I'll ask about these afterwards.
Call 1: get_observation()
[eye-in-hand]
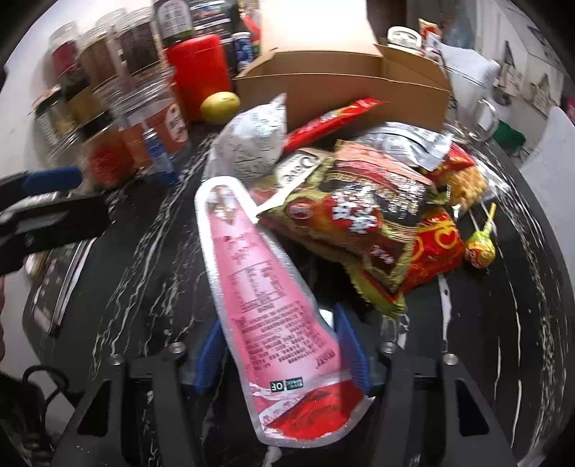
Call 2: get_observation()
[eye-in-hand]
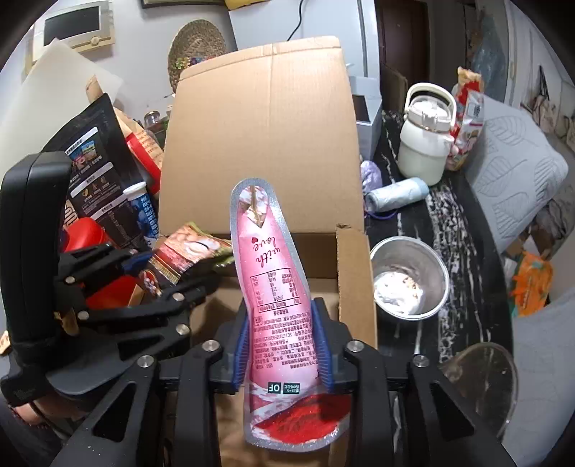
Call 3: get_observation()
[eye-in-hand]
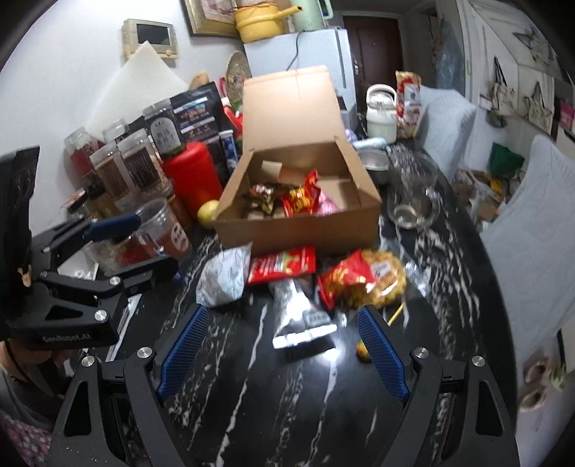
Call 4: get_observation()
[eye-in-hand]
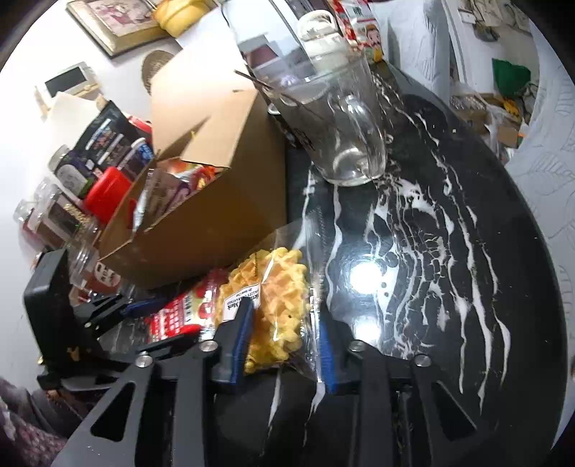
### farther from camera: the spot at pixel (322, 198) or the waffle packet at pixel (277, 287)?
spot at pixel (322, 198)

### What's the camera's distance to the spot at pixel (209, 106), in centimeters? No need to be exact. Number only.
30

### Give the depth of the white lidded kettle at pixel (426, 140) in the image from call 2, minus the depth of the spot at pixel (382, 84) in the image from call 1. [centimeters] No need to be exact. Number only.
13

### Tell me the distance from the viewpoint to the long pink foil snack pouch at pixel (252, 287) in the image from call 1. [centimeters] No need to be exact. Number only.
10

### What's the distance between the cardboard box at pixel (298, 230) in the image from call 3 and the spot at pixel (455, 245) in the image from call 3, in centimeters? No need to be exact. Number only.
27

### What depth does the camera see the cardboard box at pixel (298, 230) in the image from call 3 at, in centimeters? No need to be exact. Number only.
29

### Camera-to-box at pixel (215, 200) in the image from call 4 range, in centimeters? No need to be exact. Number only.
15

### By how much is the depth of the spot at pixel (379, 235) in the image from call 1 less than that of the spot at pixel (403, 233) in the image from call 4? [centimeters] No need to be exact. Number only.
6

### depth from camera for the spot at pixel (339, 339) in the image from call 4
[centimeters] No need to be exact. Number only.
8

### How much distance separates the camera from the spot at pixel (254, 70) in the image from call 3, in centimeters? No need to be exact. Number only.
87

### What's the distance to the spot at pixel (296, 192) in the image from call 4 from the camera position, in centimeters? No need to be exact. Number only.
23

